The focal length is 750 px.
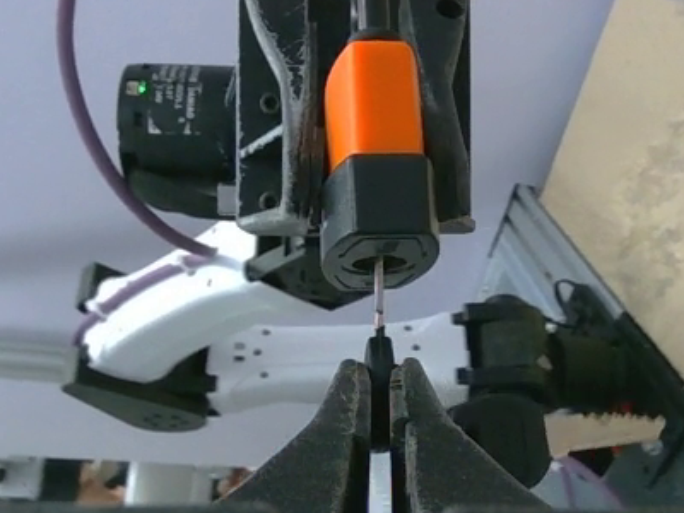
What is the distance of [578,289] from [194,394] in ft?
1.18

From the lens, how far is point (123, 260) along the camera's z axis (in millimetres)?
826

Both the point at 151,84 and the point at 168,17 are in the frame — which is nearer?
the point at 151,84

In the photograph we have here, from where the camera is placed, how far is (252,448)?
1167 mm

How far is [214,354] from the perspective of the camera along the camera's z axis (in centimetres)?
55.8

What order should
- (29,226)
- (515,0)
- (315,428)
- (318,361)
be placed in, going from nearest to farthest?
(315,428)
(318,361)
(515,0)
(29,226)

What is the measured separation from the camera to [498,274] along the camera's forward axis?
0.87 m

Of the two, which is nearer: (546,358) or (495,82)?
(546,358)

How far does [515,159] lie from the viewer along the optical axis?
827 millimetres

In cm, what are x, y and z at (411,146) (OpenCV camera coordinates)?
(1.3, -2.1, 14.1)

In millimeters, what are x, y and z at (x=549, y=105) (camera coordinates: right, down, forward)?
(224, -162, 793)

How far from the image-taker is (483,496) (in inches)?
3.07

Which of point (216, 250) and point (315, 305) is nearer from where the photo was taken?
point (315, 305)

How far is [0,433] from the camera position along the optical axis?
1.12 meters

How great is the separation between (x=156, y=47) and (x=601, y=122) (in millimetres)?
423

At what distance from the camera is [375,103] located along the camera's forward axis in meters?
0.14

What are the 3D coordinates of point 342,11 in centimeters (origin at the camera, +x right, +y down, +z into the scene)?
(0.1, -7.3, 22.4)

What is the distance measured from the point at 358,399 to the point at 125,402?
17.46 inches

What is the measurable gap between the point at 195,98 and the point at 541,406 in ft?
1.19

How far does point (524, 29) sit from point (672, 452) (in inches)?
17.16

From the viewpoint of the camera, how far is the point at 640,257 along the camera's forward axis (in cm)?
61.2

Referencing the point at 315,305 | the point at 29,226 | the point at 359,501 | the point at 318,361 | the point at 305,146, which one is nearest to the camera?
the point at 359,501

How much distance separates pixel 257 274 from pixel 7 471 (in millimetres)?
1039
